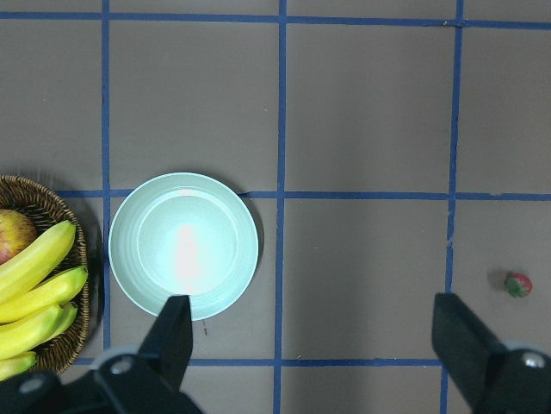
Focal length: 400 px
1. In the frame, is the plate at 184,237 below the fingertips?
No.
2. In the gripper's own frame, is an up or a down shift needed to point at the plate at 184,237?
It's down.
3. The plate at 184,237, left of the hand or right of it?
Confirmed: left.
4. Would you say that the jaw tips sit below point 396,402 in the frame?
No.
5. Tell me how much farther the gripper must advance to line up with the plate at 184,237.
It's 373 millimetres.
